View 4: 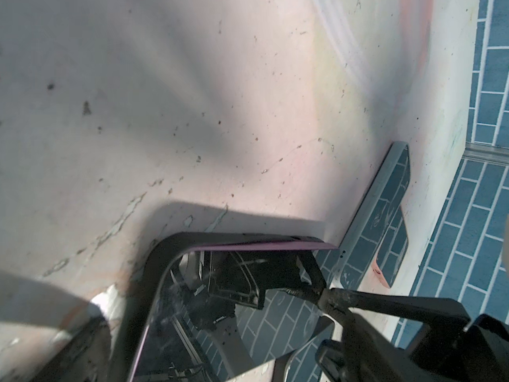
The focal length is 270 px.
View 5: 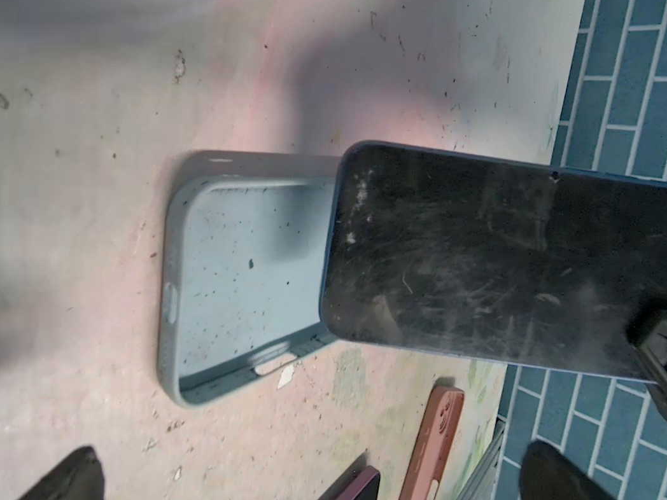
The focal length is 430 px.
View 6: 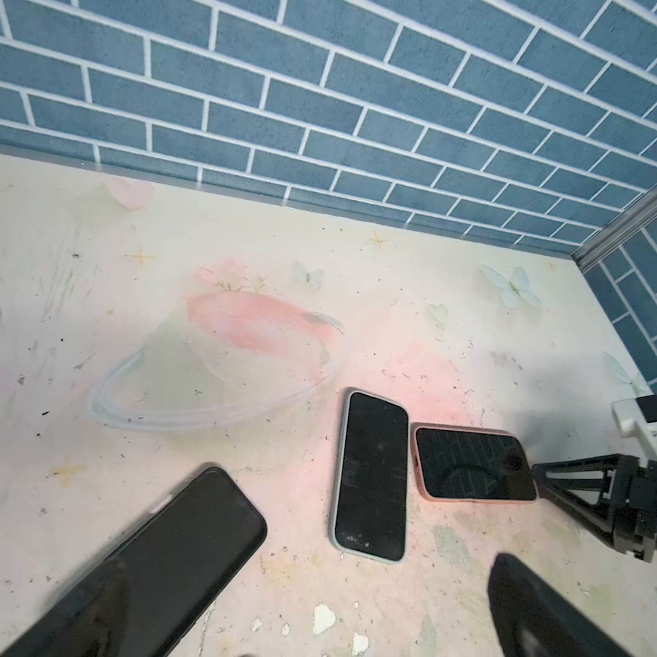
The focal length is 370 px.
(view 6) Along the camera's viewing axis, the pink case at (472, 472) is 40.0 centimetres out.
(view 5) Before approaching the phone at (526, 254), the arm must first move 7.2 centimetres right and 1.5 centimetres up.
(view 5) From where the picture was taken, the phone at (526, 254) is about 13.7 centimetres away.
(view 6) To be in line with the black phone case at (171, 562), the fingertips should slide 9.9 centimetres left.
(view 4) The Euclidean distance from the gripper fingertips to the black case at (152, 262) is 3.3 centimetres.
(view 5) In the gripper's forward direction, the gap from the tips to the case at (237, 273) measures 7.3 centimetres.
